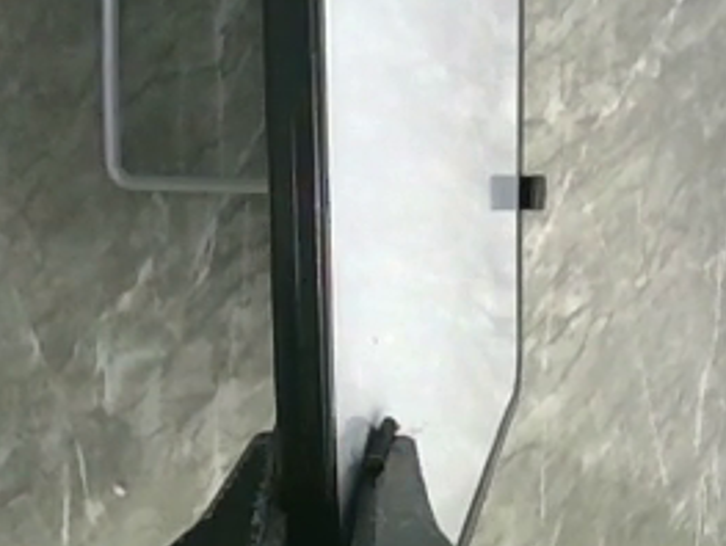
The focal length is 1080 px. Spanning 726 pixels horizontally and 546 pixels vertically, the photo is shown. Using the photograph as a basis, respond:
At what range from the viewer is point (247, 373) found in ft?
1.161

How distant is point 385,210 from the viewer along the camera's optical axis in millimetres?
149

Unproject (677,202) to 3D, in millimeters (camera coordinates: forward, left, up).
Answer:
(540, -157, 35)

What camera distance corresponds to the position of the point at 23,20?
0.291 metres

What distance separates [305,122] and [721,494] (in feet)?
1.805

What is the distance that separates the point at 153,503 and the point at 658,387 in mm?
299

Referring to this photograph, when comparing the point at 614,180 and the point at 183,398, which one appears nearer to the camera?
the point at 183,398

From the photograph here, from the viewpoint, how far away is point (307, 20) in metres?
0.116

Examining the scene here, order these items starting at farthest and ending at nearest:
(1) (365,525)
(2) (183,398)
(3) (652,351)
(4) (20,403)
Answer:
(3) (652,351), (2) (183,398), (4) (20,403), (1) (365,525)

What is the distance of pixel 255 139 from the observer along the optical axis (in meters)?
0.349

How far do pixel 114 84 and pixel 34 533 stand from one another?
0.130 metres

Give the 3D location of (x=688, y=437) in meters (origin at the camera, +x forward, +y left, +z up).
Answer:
(0.569, -0.174, -0.088)

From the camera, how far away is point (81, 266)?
0.308 m

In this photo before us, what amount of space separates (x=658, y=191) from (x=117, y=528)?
319 mm

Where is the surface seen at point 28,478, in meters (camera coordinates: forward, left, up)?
(0.302, 0.094, -0.058)

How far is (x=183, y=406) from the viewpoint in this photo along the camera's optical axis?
1.105ft

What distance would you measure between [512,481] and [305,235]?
36.2cm

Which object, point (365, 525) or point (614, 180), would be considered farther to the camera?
point (614, 180)

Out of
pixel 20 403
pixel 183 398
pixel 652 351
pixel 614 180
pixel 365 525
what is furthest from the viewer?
pixel 652 351

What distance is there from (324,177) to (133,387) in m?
0.219

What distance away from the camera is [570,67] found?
0.465 m

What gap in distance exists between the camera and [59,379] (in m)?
0.306

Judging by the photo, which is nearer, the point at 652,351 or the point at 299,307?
the point at 299,307
